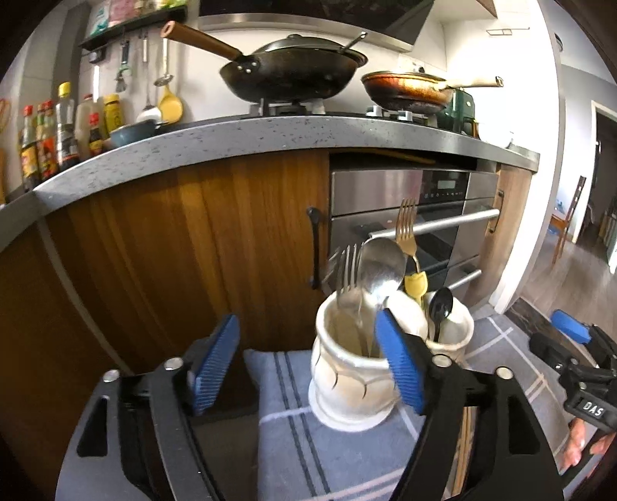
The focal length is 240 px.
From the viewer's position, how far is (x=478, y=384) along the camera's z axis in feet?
0.20

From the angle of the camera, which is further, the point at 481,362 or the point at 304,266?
the point at 304,266

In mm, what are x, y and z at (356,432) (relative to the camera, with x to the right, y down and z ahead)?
(55, 204, 213)

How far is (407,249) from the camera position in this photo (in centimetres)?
23.8

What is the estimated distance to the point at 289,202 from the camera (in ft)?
1.14

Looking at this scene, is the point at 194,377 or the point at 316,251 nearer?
the point at 194,377

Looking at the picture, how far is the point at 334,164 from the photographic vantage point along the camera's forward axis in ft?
1.20

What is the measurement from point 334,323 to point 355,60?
584mm

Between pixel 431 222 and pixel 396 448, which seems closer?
pixel 396 448

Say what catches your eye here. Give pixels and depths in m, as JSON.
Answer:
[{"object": "spoon", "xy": [380, 270], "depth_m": 0.186}]

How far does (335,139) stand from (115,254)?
14.23 inches

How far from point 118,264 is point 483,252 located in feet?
3.32

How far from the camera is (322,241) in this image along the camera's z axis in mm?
403

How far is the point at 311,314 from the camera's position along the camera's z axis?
47.8cm

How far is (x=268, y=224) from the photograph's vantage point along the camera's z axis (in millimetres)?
350

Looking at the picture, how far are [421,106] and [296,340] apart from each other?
750mm

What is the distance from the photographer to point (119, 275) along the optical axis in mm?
285

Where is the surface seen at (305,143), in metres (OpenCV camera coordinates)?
(-0.004, -0.143, 0.282)
